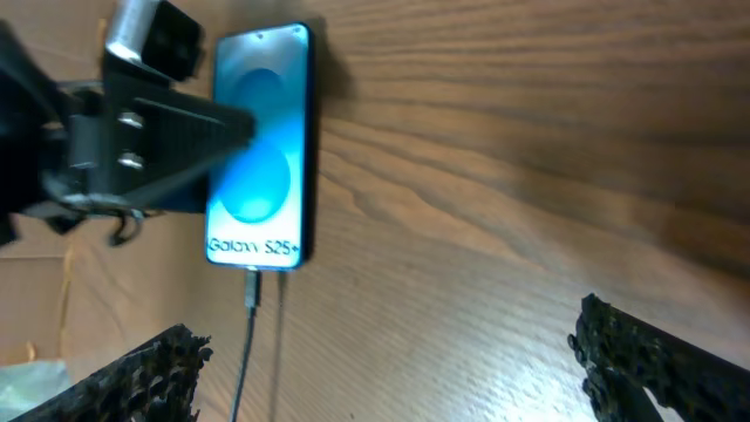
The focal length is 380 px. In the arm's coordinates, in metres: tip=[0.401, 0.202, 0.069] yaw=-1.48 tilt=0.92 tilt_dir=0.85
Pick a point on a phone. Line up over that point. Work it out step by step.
Phone: pixel (259, 183)
Where the gripper would land: (501, 323)
Gap right in the picture ≈ -0.142 m
Gap up in the picture ≈ 0.075 m
Picture right, in the arm's axes = (cos(yaw), sin(yaw)) = (cos(-1.48), sin(-1.48)) = (0.091, -0.996)
Picture up, in the arm's axes = (-sin(yaw), cos(yaw)) = (0.996, 0.091)
Move = gap right × picture right + gap up × picture up = -0.142 × (0.091, -0.996) + 0.075 × (0.996, 0.091) = (0.062, 0.148) m
New position = tip + move = (0.401, 0.202) + (0.062, 0.148) = (0.463, 0.350) m
Distance to move = √(0.062² + 0.148²) = 0.160 m
Lined up before the move (within 0.02 m)? 0.160 ≥ 0.02, so no
